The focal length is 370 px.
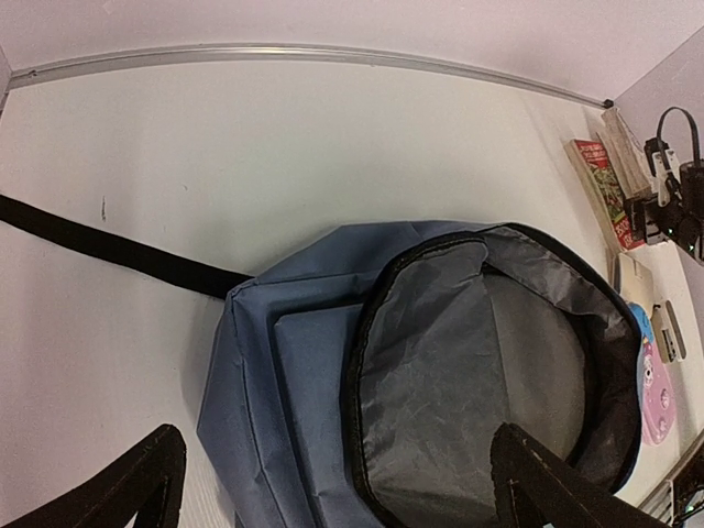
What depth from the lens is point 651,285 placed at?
0.46m

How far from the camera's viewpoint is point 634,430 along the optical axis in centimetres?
27.8

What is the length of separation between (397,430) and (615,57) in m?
0.78

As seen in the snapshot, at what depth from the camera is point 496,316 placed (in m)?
0.35

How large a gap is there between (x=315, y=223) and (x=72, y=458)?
30.8 cm

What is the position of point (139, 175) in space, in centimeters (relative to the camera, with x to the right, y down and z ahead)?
(-19.6, -7.9, 31.9)

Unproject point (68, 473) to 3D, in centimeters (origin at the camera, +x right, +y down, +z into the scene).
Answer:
(-22.7, 17.9, 21.6)

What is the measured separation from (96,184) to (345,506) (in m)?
0.35

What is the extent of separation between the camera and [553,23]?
17.91 inches

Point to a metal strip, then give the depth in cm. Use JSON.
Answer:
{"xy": [275, 50], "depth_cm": 42.6}

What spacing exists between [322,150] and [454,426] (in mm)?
293

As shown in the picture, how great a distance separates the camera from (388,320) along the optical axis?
271 millimetres

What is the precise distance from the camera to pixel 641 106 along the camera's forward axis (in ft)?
2.03

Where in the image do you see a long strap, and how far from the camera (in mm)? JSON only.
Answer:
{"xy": [111, 250], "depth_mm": 289}

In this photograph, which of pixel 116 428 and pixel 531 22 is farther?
pixel 531 22

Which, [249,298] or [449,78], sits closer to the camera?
[249,298]

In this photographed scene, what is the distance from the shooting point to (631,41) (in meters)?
0.48

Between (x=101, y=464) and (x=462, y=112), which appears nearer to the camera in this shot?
(x=101, y=464)

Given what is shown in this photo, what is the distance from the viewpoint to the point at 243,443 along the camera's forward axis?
8.51 inches
